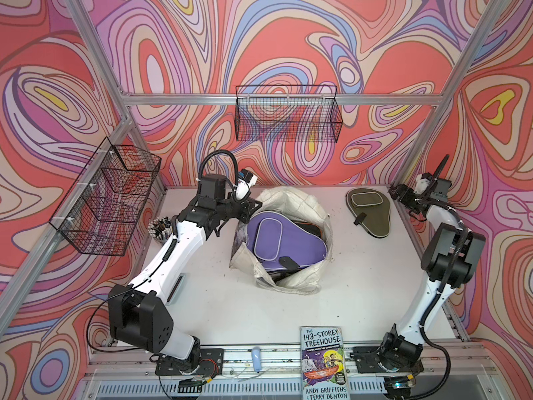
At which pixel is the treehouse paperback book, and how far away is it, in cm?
(325, 344), 75.8 cm
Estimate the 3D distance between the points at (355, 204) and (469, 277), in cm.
59.2
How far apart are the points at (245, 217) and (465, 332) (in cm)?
86.5
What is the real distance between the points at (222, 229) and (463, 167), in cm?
83.0
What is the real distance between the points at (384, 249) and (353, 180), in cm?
39.8
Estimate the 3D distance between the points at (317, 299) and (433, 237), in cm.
43.2
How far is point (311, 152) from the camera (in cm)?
112.4
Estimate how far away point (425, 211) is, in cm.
77.2
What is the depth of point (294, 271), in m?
0.778
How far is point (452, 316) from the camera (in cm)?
88.2
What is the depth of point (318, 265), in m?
0.733
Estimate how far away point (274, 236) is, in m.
0.811
